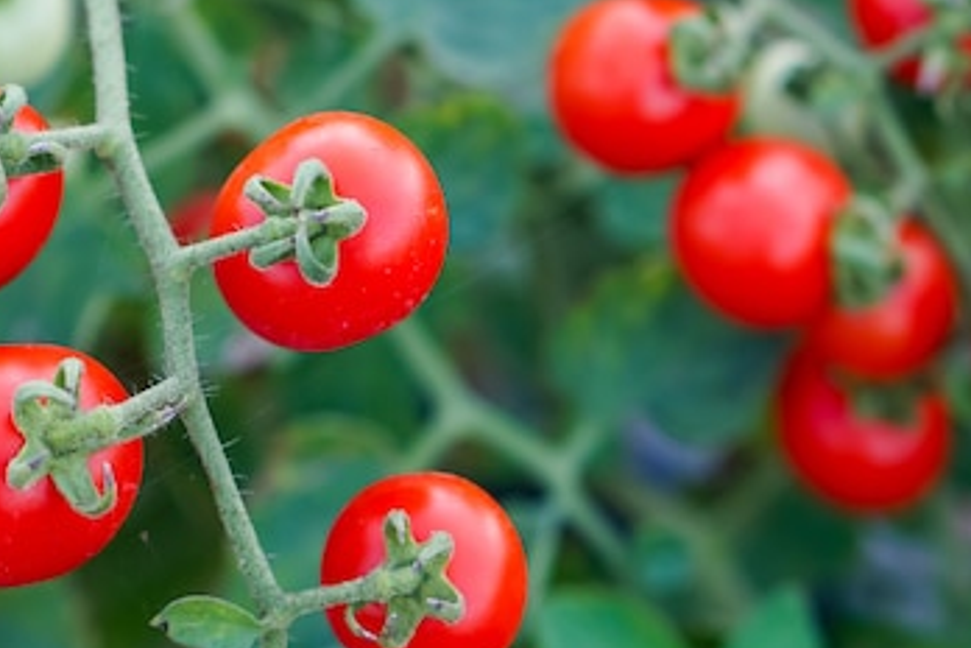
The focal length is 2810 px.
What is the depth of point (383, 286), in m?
0.301
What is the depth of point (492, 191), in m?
0.411
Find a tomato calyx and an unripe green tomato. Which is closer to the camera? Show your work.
Tomato calyx: at (82, 434), depth ≈ 28.4 cm
Unripe green tomato: at (4, 23), depth ≈ 39.4 cm
Depths: 28.4 < 39.4
Closer: tomato calyx
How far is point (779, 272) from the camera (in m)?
0.398
